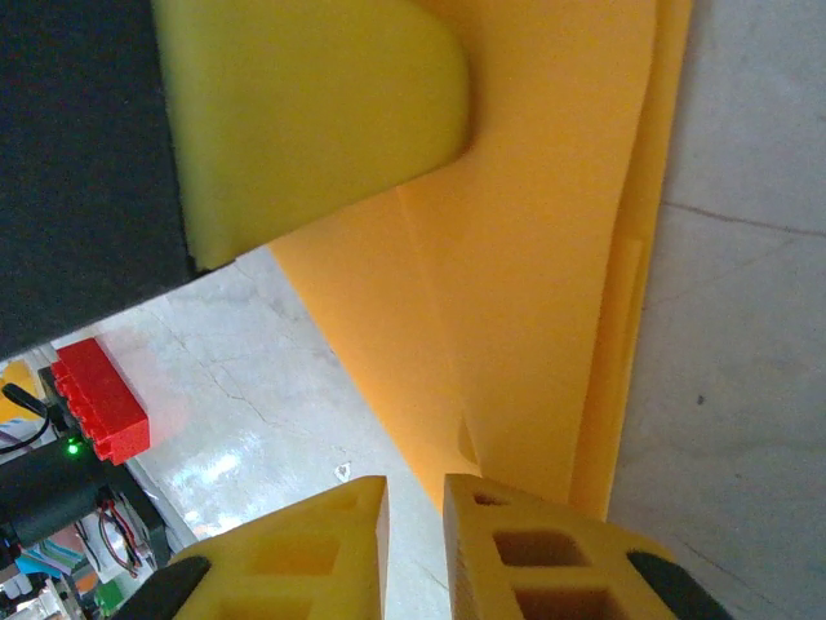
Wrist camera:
- Determine if the red block is positioned left of the end effector.
- yes
- What's the remaining forward stroke to the red block?
- 14.3 cm
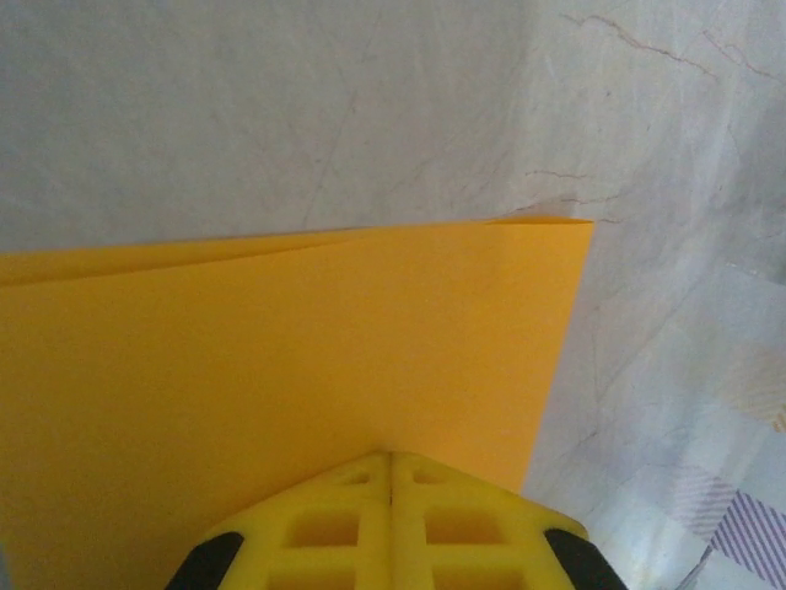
- Determine if the paper at (184, 380) is positioned left of the end effector.
- yes
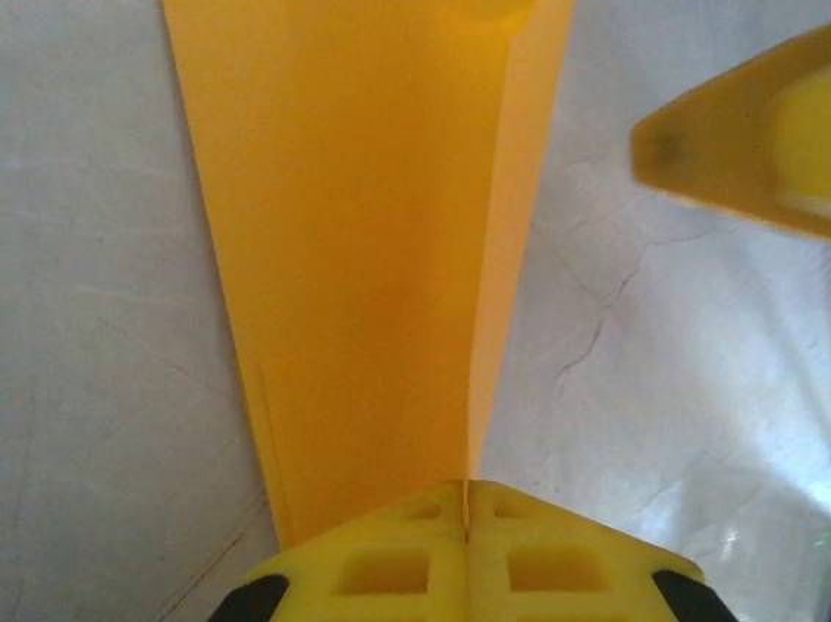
- Determine if the orange-yellow paper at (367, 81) is positioned left of the end effector.
- yes
